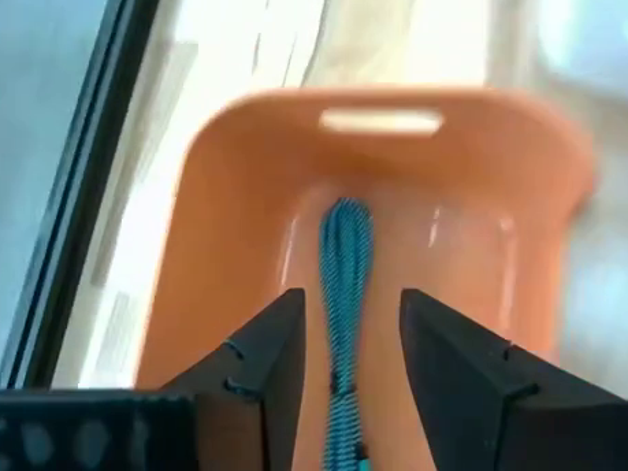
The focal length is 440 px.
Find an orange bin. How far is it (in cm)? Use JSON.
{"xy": [474, 188], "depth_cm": 19.9}
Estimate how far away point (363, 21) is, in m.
0.252
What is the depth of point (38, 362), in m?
0.273
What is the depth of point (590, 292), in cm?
18.8
